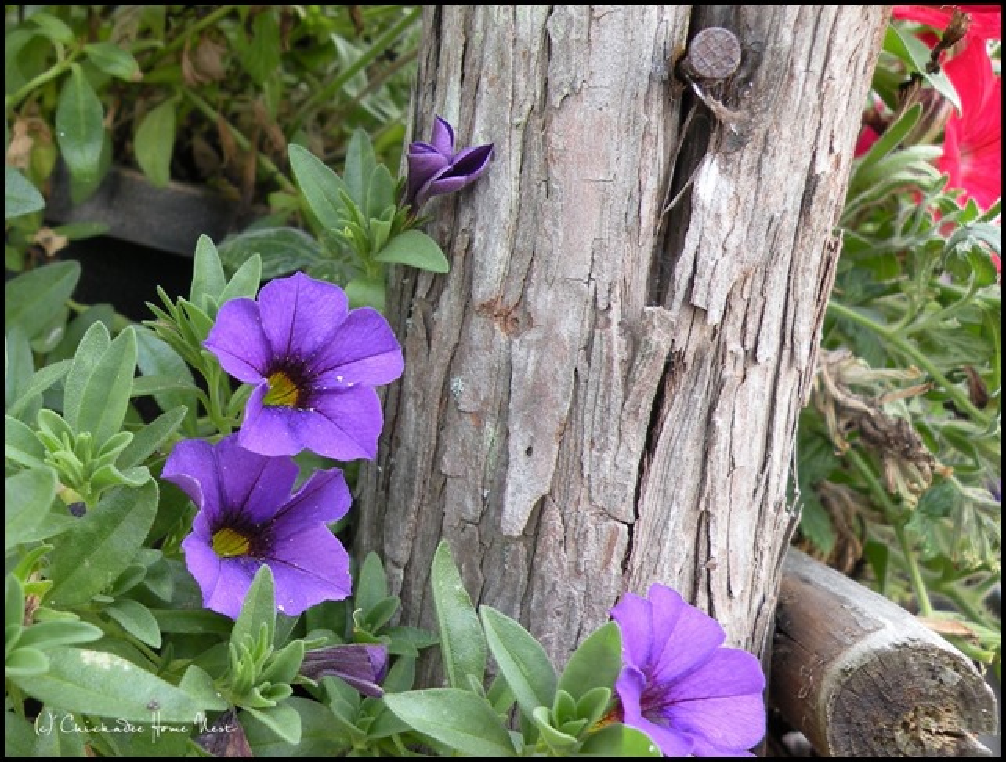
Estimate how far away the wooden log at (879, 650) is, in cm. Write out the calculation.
Edges: (773, 633), (989, 752)
Physical size ≈ 4.5 cm
Size in pixels = √((989 - 773)² + (752 - 633)²) = 247 px
Focal length ≈ 2120 px
Distance from the camera = focal length × physical size / size in pixels = 2120 × 4.5 / 247 = 38.6 cm
